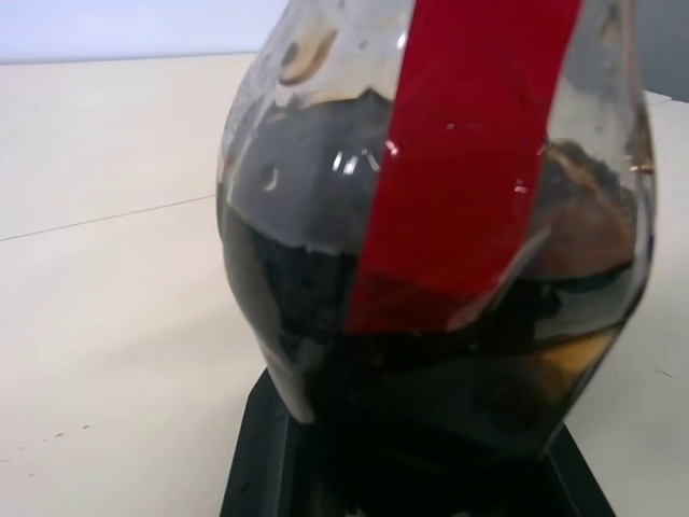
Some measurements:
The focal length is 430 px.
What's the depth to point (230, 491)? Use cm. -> 5.9cm
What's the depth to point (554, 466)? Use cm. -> 6.3cm
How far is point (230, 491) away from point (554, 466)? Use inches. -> 1.9in
